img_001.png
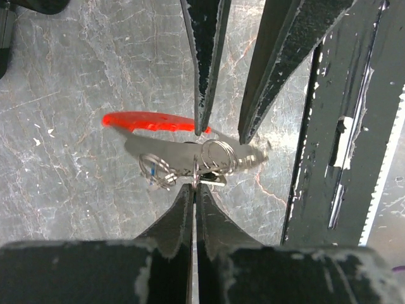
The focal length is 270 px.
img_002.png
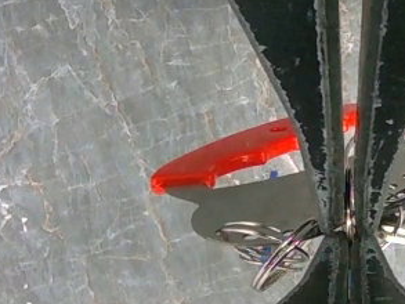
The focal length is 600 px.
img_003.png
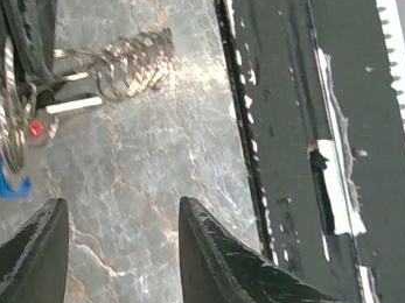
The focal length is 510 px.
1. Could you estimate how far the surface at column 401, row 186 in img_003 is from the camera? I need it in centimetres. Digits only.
39.4
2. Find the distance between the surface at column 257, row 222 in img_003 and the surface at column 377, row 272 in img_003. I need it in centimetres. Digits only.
9.3
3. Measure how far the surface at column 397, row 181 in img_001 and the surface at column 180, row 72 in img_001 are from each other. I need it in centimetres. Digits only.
33.9
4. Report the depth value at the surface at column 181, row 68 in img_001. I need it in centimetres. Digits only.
33.5
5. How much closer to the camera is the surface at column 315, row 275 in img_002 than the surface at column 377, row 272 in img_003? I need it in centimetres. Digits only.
27.9
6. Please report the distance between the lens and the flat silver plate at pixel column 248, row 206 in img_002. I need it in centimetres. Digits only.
15.8
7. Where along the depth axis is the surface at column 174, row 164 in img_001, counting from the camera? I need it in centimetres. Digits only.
13.6
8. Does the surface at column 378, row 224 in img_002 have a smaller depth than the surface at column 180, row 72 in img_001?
yes
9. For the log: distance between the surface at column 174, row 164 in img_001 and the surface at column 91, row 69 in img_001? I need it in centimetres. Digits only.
25.5
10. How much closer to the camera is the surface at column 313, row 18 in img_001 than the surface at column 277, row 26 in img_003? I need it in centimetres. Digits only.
30.8
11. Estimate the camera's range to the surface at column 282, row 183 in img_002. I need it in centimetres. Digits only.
16.1
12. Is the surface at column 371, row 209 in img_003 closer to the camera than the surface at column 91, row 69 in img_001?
no
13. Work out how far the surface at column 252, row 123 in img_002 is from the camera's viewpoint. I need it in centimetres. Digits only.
36.7
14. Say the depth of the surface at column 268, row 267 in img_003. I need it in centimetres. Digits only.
9.7
